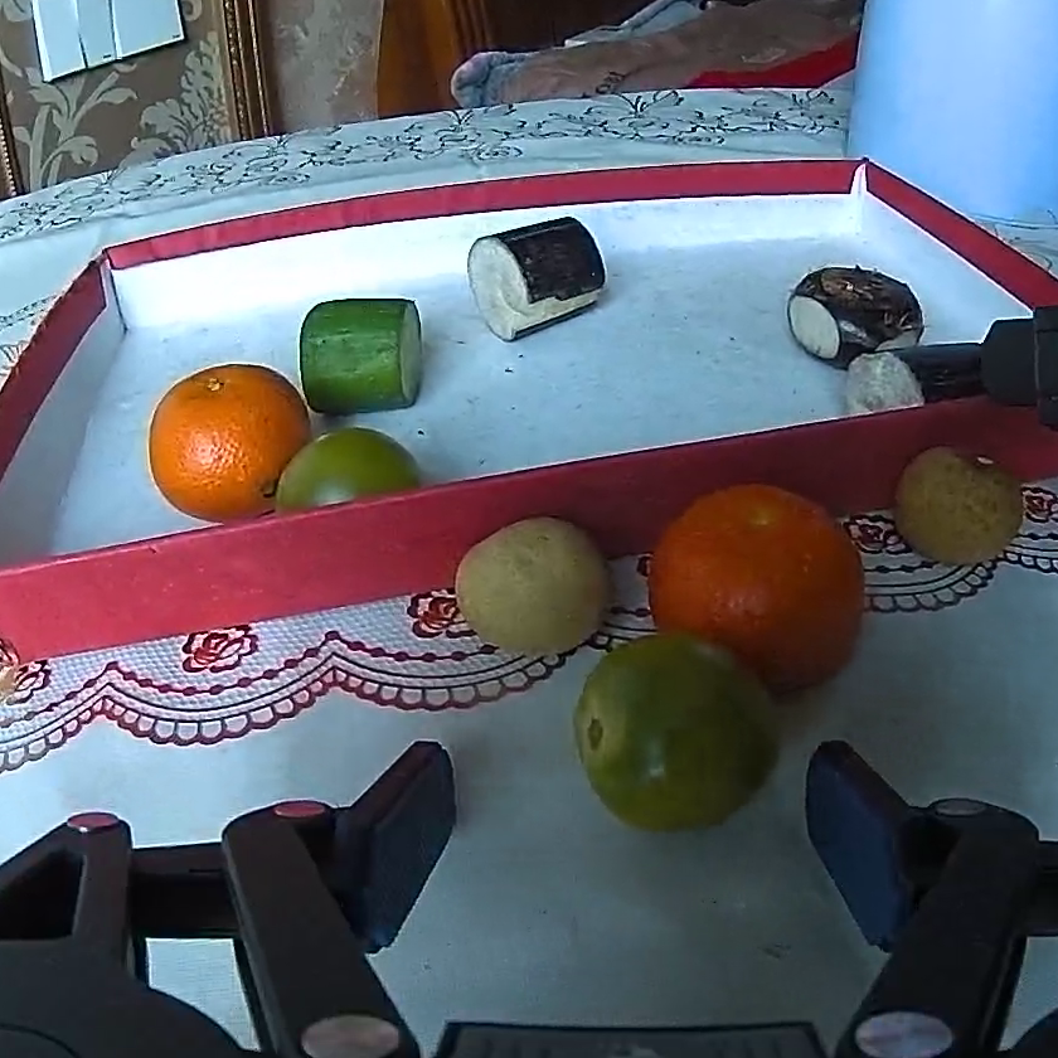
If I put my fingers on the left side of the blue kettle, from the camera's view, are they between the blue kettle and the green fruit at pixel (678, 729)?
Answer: Yes.
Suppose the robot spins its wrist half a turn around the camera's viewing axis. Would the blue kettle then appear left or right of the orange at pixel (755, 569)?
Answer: Left.
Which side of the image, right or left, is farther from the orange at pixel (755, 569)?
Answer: Left.
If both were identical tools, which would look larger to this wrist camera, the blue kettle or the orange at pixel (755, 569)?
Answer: The orange.
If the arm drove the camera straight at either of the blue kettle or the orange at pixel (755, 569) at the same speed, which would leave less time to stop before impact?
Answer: The orange.
